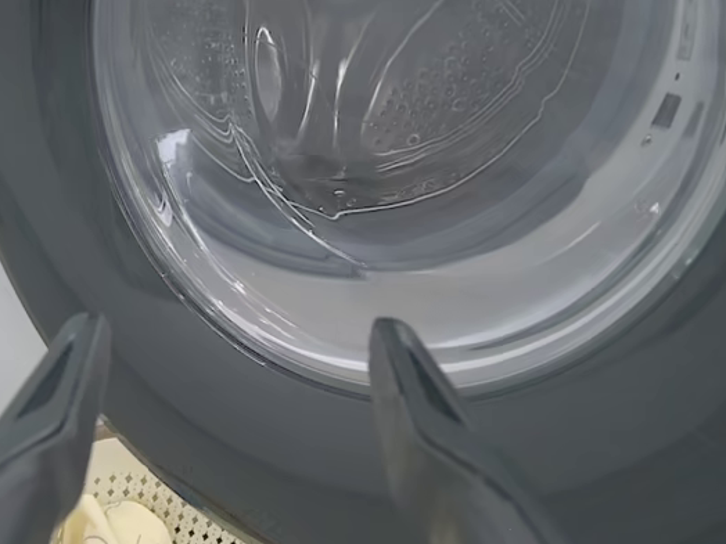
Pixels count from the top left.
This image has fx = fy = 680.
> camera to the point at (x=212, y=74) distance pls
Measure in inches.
It's about 16.5in away.
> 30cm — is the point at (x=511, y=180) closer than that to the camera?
no
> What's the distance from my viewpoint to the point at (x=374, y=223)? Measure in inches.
18.8in, roughly.
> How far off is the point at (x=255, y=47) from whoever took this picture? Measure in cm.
It's roughly 41.9cm from the lens.
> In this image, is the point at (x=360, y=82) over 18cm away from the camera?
yes
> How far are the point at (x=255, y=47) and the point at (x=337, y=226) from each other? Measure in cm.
That's roughly 13.3cm.
